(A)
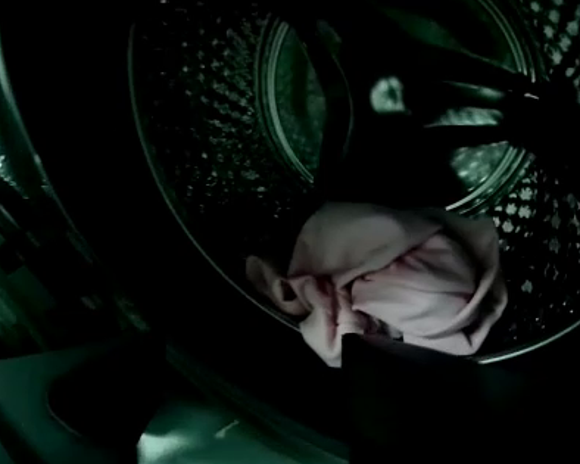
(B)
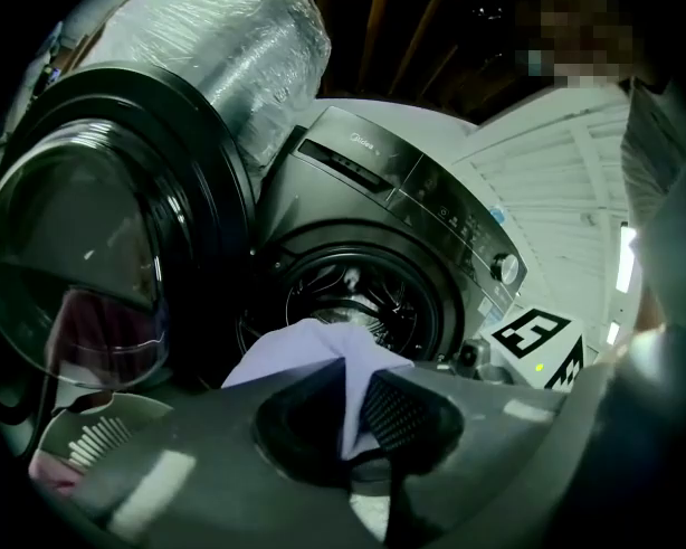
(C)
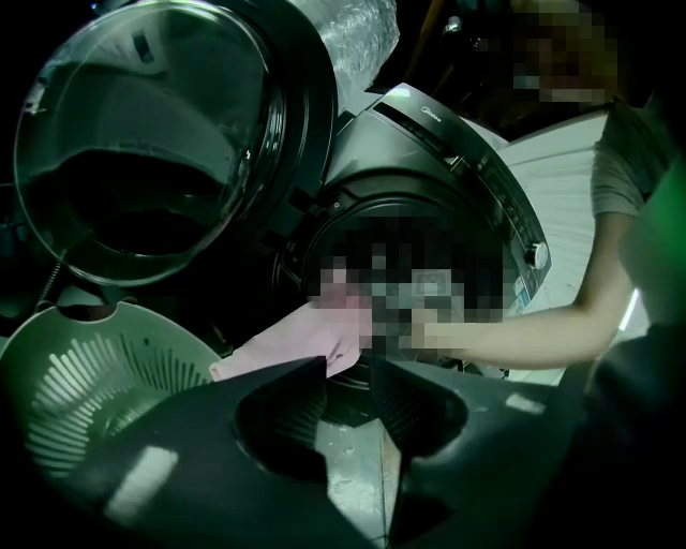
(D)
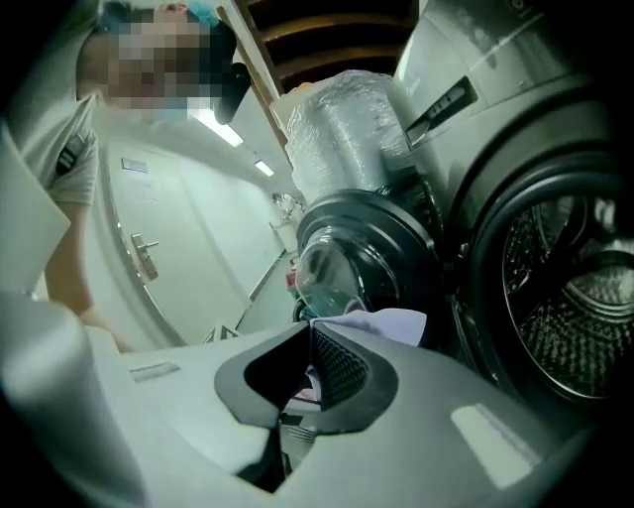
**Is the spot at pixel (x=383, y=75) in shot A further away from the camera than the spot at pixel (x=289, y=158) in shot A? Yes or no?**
No

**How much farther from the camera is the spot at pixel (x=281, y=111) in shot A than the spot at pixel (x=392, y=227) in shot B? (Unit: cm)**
19 cm

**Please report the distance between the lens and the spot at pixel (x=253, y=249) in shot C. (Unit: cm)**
24 cm

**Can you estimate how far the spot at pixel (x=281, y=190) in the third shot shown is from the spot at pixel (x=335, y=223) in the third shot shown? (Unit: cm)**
12 cm

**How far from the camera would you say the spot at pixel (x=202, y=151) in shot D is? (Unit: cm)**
177 cm

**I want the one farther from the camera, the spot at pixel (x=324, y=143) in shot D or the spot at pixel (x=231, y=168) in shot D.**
The spot at pixel (x=231, y=168) in shot D

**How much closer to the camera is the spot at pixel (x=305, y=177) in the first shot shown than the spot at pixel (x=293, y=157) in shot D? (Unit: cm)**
9 cm

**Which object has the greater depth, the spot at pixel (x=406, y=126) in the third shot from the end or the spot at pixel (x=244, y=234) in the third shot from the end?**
The spot at pixel (x=406, y=126) in the third shot from the end

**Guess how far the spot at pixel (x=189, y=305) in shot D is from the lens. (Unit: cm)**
97 cm

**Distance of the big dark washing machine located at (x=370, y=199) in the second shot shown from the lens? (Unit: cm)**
26 cm

